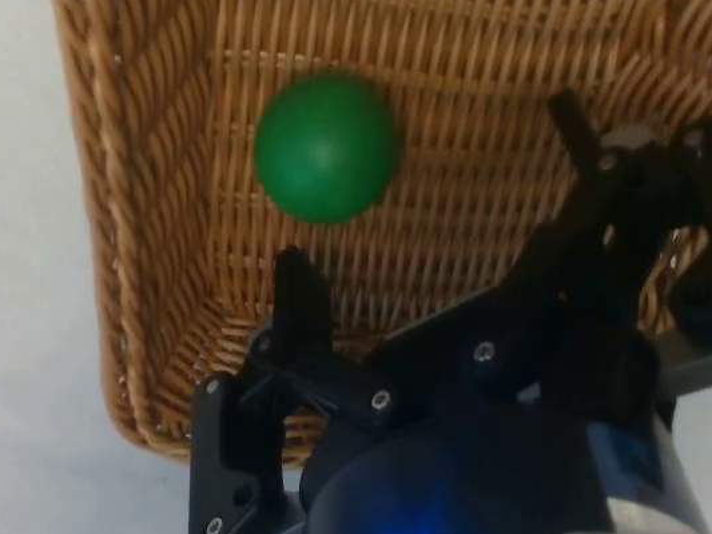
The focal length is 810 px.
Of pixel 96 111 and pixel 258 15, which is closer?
pixel 96 111

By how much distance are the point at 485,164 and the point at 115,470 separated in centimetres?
26.3

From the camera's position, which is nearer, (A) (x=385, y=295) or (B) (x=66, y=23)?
(B) (x=66, y=23)

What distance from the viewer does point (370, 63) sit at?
0.26m

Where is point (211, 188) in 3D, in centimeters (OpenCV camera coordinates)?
(-5.0, -2.7, 28.2)

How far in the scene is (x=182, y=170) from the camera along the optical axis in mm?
256

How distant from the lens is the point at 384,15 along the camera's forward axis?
24.5cm

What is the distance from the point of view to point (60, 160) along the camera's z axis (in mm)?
293

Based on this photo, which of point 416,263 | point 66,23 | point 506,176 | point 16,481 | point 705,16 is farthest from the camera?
point 16,481

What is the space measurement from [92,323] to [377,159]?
16.7cm

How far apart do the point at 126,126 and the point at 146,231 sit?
40mm

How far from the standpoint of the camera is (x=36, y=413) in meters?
0.39

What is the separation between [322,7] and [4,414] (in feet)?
0.86

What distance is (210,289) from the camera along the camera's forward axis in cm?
31.2

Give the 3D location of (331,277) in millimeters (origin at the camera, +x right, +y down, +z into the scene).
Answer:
(-9, 4, 310)

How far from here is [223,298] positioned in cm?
31.8

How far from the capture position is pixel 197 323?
0.31 meters
